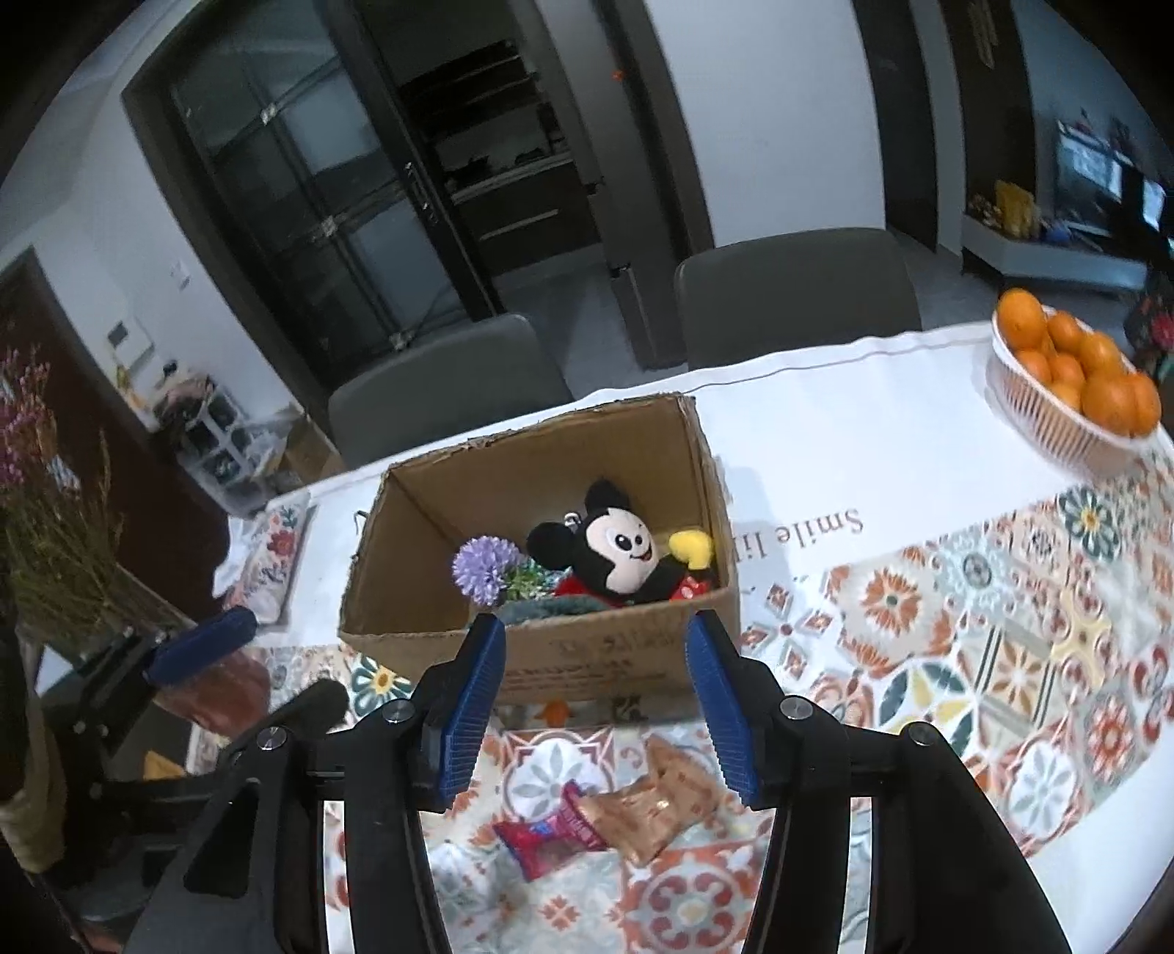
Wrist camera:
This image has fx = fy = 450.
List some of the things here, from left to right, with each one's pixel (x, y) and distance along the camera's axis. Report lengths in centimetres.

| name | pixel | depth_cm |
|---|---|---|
| cardboard box | [403, 608] | 31.0 |
| dark gray chair | [450, 382] | 58.8 |
| purple flower | [480, 567] | 34.7 |
| red snack package | [540, 847] | 24.2 |
| Mickey Mouse plush toy | [614, 556] | 29.8 |
| brown snack package | [639, 820] | 23.3 |
| dark gray chair | [738, 302] | 52.6 |

